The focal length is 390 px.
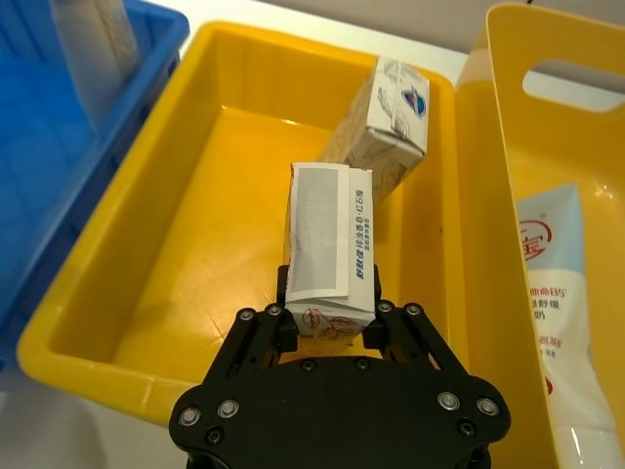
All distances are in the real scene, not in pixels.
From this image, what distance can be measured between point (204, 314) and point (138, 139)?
10.4cm

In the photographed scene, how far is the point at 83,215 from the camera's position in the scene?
18.9 cm

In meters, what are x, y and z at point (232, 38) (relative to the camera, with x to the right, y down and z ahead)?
(-0.056, -0.133, 0.260)

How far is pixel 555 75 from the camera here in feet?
1.337

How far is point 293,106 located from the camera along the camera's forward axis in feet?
0.982

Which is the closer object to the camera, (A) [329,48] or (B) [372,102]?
(B) [372,102]

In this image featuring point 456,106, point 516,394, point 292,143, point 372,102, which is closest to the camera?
point 516,394

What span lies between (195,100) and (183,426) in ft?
0.669

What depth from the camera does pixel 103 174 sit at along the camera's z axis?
19.7 cm

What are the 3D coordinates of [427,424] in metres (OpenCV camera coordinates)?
(0.029, 0.050, 0.099)

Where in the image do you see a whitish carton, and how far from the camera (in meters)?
(330, 250), 0.147 meters

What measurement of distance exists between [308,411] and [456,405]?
0.133 feet

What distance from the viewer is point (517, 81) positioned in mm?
293

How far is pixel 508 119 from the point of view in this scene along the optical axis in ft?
1.059

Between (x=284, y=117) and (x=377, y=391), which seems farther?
(x=284, y=117)

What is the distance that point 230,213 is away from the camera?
26.4 cm

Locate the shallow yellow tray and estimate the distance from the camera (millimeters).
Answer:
(176, 244), 245 millimeters

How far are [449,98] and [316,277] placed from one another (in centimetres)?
18.3

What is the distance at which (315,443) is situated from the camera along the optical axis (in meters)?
0.095
